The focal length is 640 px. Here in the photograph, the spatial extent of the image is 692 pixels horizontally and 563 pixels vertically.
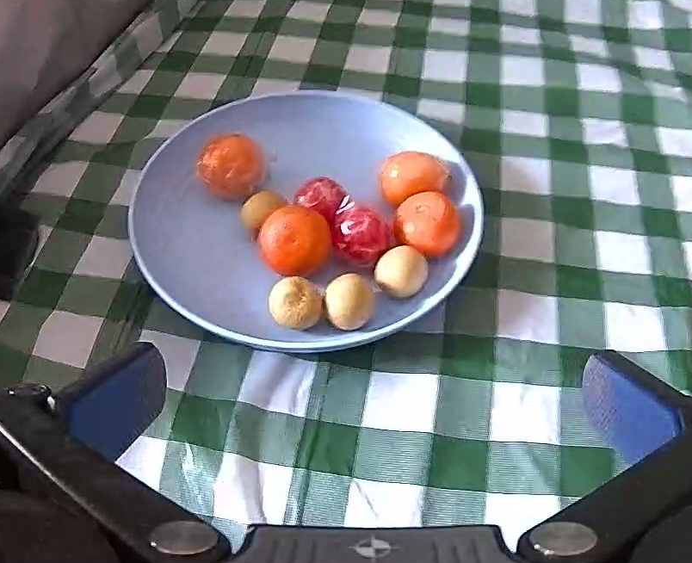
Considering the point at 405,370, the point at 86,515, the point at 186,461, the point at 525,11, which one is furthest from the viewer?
the point at 525,11

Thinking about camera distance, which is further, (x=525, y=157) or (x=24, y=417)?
(x=525, y=157)

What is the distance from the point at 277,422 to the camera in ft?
0.987

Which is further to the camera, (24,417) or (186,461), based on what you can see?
(186,461)

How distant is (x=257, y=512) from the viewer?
0.274 m

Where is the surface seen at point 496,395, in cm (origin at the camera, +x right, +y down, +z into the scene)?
(7.3, 5.7, 30.8)

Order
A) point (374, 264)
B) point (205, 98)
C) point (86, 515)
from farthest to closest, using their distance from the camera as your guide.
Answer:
point (205, 98) > point (374, 264) > point (86, 515)

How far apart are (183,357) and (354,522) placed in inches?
4.68

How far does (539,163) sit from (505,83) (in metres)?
0.090

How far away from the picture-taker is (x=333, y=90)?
462 mm

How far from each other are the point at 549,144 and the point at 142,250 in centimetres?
27.8

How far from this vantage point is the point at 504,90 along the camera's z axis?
0.462 metres

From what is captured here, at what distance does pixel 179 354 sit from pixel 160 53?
0.289 m

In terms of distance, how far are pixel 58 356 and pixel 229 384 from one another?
0.095 metres

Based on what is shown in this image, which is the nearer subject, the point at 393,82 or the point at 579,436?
the point at 579,436

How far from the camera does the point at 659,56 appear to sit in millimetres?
494

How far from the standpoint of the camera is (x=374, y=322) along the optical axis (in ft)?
1.071

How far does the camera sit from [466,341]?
1.075 ft

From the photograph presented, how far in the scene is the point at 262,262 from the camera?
1.158ft

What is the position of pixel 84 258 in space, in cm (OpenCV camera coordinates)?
(-15.3, -1.0, 35.7)

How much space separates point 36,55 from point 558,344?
38.1 centimetres

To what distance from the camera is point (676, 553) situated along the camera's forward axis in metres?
0.054

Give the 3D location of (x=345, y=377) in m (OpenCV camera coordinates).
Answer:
(0.000, 0.048, 0.317)
